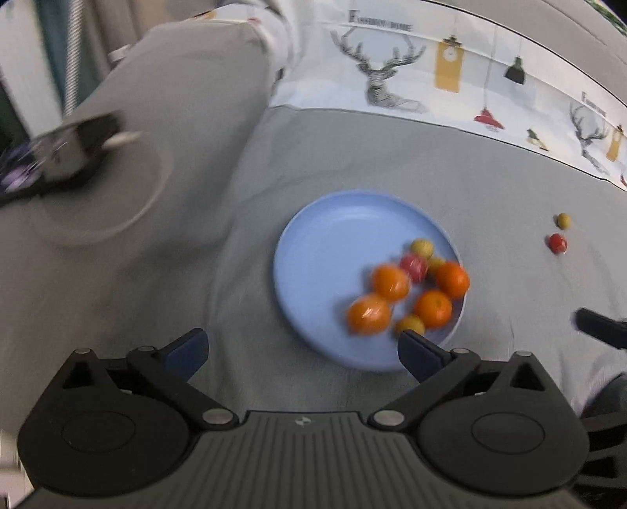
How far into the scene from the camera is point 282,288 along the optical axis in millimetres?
273

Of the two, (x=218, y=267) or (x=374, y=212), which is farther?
(x=374, y=212)

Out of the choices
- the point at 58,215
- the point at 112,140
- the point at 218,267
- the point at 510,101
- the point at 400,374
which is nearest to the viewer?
the point at 58,215

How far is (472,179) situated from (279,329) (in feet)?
1.217

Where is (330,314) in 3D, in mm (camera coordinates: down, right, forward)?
(51, 24, 276)

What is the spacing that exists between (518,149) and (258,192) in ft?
1.748

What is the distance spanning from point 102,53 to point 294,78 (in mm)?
530

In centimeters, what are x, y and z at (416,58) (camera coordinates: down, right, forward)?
(-41.9, 22.9, 46.0)

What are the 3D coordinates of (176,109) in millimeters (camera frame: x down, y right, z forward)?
(-138, -116, 219)

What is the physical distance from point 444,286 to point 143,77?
1.239 ft

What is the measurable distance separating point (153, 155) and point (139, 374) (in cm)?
16.7

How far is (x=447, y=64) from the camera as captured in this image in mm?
456

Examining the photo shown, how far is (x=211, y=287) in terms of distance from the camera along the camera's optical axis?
0.920 feet

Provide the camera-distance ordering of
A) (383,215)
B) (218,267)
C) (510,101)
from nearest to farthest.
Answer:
1. (218,267)
2. (383,215)
3. (510,101)

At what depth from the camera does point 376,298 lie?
260 millimetres

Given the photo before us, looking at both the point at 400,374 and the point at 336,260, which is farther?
the point at 336,260

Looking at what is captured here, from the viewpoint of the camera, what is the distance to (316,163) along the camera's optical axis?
0.394 meters

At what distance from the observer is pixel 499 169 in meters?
0.416

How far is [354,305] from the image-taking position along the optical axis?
0.845ft

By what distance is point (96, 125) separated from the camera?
0.168 m

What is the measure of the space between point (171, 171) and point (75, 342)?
136mm

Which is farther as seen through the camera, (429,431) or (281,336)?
(281,336)

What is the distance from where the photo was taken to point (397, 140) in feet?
1.417
